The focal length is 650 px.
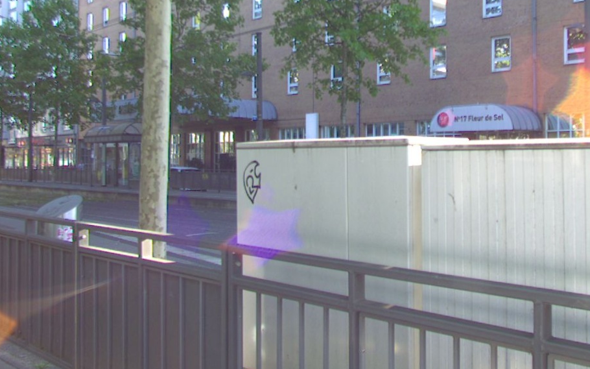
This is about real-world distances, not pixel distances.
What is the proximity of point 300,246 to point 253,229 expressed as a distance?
11.3ft

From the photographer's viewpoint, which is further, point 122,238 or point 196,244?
point 196,244

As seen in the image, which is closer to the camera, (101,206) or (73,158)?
(101,206)

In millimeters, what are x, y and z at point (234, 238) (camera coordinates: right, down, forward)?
(-1252, 1089, 13916)

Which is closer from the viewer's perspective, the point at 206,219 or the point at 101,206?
the point at 206,219

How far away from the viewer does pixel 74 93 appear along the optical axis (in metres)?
40.8

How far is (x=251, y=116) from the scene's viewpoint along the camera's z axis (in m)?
25.0

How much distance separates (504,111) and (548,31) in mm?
4745

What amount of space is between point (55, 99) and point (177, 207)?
687 inches

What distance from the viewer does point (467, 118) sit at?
29.6 m

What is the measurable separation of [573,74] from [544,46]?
2039mm

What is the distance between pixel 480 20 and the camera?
32.0 meters

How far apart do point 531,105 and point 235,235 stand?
20.5 metres

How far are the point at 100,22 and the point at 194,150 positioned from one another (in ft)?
65.8

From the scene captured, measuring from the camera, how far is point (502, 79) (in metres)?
31.2

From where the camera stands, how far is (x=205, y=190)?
28.7 m

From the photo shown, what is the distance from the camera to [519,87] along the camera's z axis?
100ft

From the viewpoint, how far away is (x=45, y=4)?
39.4 meters

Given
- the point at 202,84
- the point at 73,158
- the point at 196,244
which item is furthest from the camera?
the point at 73,158

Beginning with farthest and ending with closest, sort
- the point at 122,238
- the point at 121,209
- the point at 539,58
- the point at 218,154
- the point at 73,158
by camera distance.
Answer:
the point at 73,158 → the point at 218,154 → the point at 539,58 → the point at 121,209 → the point at 122,238

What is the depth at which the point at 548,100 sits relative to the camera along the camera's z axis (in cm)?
2942

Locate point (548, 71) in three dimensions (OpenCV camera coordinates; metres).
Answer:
(11.92, -5.17, 29.32)

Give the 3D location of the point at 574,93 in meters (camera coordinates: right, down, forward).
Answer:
(12.78, -4.03, 28.48)
